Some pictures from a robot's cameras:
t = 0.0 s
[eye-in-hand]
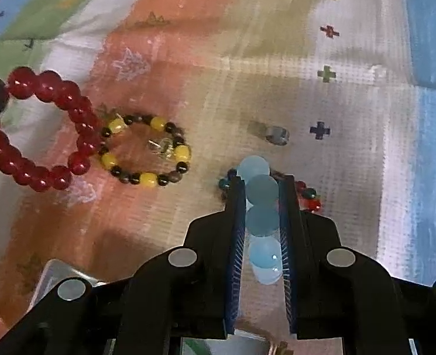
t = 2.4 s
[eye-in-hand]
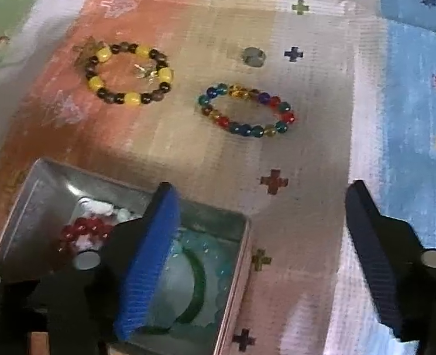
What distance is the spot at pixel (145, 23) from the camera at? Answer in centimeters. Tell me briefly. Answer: 32.4 cm or so.
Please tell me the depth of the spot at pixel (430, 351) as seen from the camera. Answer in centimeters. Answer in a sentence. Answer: The camera is 5.2 cm from the spot at pixel (430, 351).
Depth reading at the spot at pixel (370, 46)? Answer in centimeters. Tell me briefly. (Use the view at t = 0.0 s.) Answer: Around 30.3 cm.
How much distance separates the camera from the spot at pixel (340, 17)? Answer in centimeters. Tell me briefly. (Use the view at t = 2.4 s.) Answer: 29.5 cm or so.
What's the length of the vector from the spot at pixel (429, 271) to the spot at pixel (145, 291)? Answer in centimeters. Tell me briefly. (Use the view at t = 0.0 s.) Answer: 22.5 cm
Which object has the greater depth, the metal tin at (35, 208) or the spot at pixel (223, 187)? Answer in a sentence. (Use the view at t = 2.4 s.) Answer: That would be the spot at pixel (223, 187).
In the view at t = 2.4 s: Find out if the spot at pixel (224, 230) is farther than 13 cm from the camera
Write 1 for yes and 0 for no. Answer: 1
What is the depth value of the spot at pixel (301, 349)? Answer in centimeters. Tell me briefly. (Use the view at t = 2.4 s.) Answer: Estimated at 20.3 cm.
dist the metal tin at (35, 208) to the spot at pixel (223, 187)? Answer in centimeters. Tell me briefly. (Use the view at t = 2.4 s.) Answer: Approximately 13.3 cm.
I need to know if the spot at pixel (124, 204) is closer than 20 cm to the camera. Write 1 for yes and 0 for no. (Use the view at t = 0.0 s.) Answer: 0
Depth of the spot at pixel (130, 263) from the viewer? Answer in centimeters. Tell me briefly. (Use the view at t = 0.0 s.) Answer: 26.3 cm or so.
